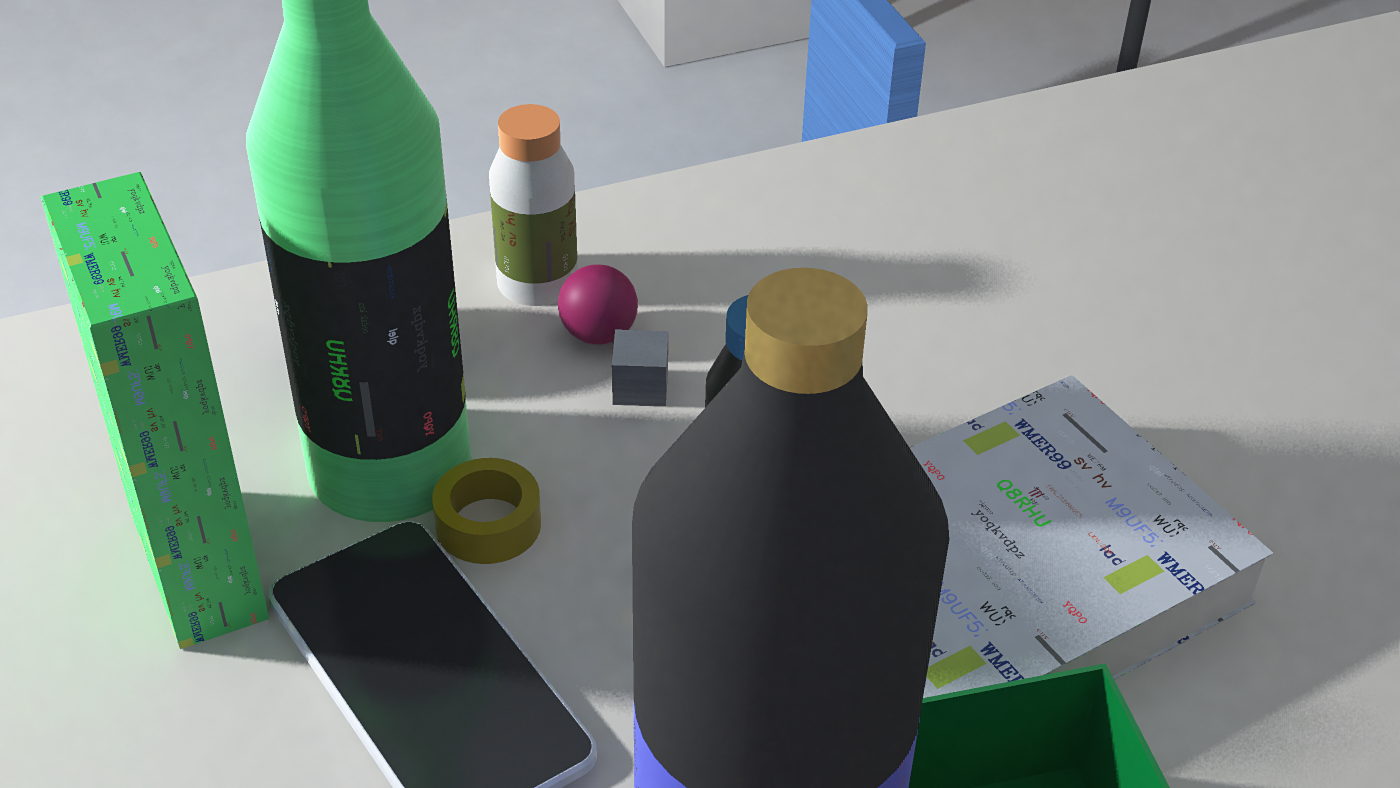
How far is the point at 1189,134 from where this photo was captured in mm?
1048

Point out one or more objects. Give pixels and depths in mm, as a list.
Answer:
- ball (597, 303): 875 mm

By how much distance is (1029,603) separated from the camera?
2.430ft

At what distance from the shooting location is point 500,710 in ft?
2.383

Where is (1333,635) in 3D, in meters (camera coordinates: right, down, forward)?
(0.273, 0.104, 0.774)

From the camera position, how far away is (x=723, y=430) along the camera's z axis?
18.27 inches

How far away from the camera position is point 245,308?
0.919 meters

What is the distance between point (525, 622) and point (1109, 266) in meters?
0.384

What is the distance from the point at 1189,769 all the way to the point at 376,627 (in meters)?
0.338

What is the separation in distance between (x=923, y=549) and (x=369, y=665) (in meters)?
0.335

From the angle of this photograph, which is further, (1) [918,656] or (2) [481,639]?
(2) [481,639]

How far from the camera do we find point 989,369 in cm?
89.5

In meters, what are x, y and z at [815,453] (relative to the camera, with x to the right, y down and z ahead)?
(0.029, 0.015, 0.454)

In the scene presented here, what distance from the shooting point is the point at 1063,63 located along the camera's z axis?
8.825 feet

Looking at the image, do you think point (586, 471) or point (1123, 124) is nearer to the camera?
point (586, 471)

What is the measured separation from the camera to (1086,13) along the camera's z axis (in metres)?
2.796

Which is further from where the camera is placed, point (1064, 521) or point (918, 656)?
point (1064, 521)

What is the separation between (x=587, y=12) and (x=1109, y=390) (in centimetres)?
200.9
